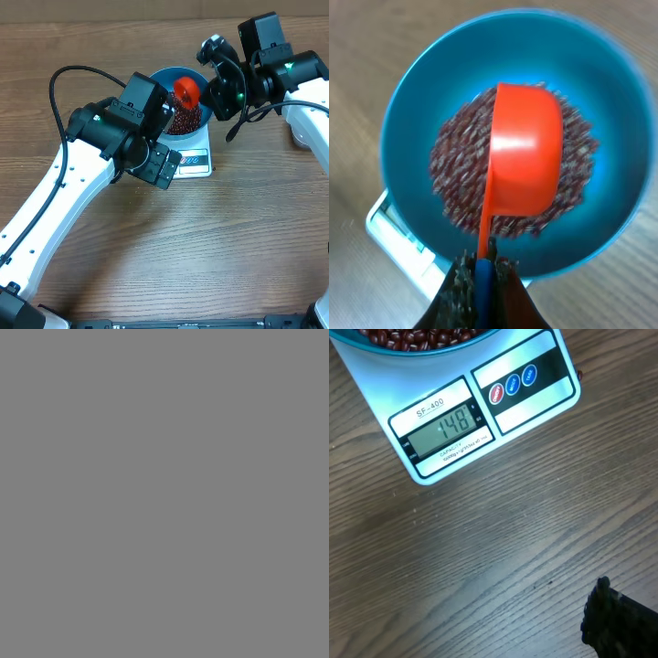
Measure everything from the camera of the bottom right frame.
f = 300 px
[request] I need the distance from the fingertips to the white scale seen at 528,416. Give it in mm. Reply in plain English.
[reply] About 182mm.
